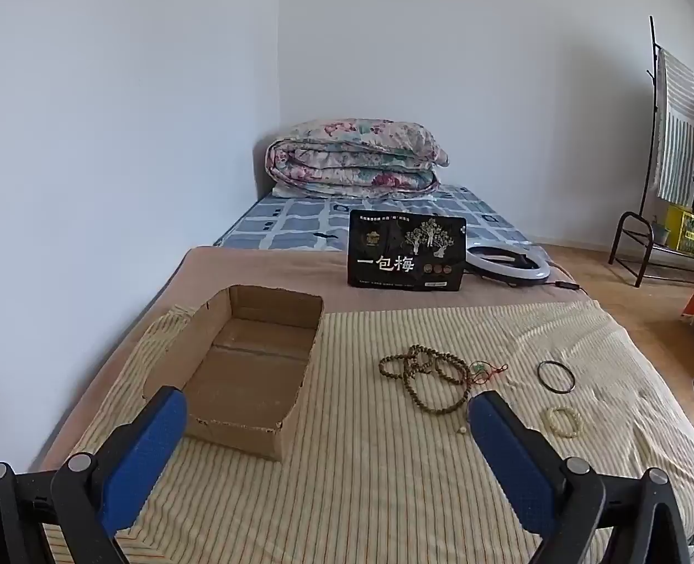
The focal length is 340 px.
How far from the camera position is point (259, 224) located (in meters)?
1.08

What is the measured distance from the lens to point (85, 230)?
15.82 inches

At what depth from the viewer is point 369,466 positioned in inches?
12.88

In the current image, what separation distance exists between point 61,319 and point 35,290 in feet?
0.22

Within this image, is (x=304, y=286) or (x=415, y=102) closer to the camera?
(x=304, y=286)

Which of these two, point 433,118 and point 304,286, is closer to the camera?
point 304,286

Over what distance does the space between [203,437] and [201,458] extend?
0.092ft

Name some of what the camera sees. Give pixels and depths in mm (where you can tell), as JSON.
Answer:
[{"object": "empty cardboard box", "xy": [247, 371], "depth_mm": 438}, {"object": "white ring light", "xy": [510, 264]}, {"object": "folded floral quilt", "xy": [352, 158], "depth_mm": 1324}, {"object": "cream bead bracelet", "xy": [565, 421]}, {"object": "black printed package", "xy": [408, 250], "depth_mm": 659}, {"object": "long brown bead necklace", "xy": [427, 377]}]

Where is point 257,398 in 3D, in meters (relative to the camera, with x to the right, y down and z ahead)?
(-0.111, 0.146, 0.398)

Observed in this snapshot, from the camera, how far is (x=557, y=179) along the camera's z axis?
1.77 metres

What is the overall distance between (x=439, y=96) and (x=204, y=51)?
4.316ft

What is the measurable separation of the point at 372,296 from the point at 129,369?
44.7 centimetres

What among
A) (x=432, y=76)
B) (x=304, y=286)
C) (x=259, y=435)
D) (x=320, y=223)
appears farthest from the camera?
(x=432, y=76)

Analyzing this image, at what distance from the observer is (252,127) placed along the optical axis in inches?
47.75

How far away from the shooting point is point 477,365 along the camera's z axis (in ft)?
1.55

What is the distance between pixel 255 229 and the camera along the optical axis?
40.92 inches

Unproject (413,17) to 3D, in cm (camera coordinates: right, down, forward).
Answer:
(38.1, -141.6, 139.0)

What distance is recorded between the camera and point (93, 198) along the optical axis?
40.9 centimetres
